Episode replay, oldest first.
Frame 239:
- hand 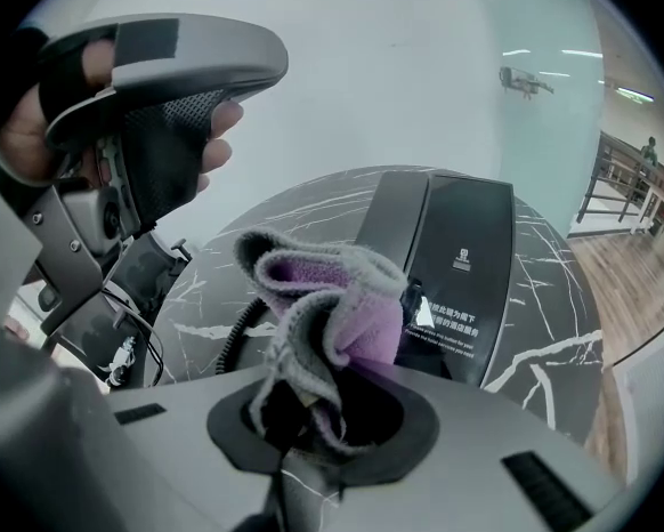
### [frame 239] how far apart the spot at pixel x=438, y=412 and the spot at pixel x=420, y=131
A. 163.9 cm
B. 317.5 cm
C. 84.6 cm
C

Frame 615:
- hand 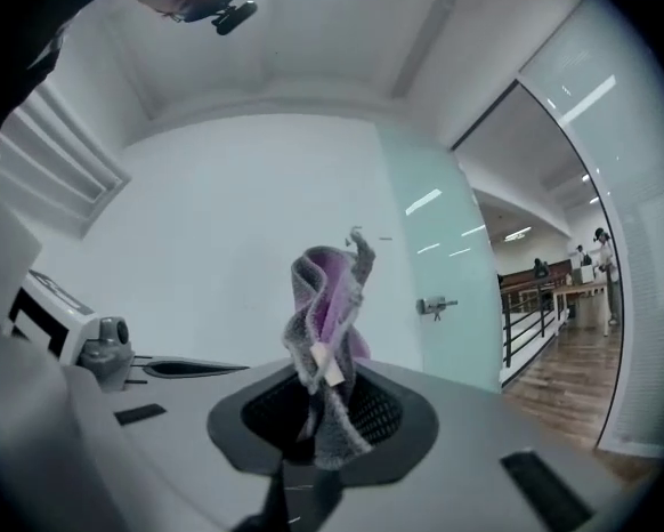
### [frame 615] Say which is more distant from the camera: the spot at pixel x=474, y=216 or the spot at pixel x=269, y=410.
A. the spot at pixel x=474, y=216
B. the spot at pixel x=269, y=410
A

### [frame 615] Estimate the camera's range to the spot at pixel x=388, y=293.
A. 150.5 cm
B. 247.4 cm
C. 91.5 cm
C

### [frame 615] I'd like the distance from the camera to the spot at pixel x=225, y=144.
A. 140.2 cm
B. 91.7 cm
B

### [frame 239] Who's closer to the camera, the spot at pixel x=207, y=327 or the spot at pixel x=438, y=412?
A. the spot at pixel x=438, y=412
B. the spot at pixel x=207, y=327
A

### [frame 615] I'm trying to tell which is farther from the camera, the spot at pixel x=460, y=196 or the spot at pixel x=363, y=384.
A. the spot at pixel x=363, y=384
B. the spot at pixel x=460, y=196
B

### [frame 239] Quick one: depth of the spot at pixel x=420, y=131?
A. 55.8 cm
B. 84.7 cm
A

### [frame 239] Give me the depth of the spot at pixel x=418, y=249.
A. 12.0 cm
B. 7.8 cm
A

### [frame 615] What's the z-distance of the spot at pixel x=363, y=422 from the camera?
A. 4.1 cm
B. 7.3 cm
B

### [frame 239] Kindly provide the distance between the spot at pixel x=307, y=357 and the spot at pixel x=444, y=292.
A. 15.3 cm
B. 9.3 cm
B

